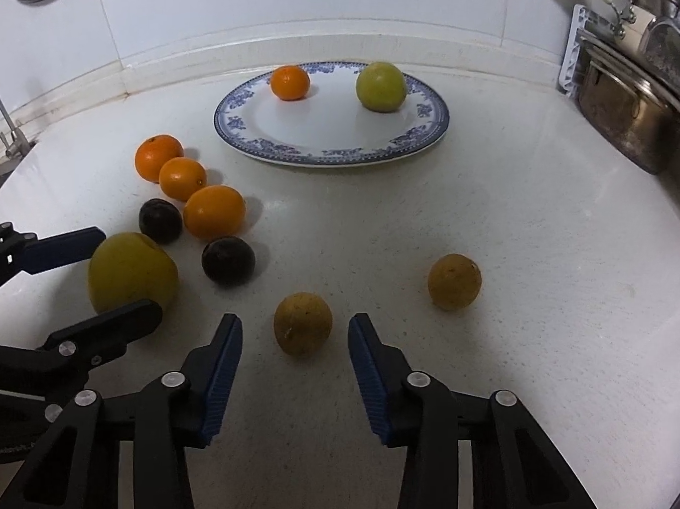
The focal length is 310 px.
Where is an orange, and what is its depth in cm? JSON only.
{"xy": [214, 212], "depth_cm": 16.6}
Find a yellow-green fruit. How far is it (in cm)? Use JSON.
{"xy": [128, 268], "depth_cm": 12.2}
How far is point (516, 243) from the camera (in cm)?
15.7
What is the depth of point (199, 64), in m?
0.367
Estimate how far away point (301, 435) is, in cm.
10.9
